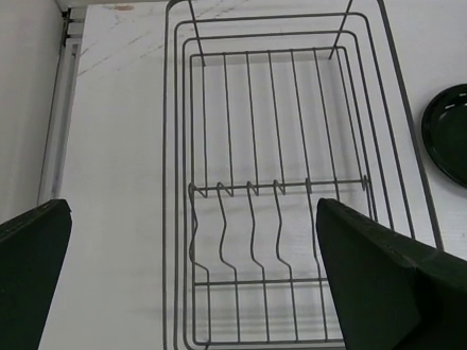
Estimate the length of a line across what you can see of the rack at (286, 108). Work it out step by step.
Physical size ≈ 32.0 cm
Edges: (163, 180), (426, 180)
Size in the image = 426 - 163 = 263 px
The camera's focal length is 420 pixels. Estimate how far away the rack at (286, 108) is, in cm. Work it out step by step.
Depth = focal length · physical size / size in the image = 420 · 32.0 / 263 = 51.1 cm
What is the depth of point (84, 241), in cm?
49.6
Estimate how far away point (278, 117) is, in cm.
54.3
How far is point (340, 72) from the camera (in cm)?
56.3
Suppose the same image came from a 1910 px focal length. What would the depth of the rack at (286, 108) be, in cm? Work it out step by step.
Depth = focal length · physical size / size in the image = 1910 · 32.0 / 263 = 232.4 cm
